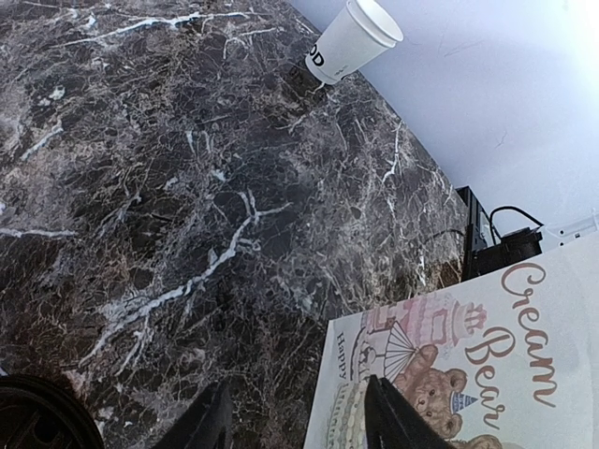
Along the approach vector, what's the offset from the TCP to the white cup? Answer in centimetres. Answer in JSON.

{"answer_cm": 34.9}

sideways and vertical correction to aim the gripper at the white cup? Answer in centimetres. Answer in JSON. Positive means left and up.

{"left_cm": -8.4, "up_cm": 16.8}

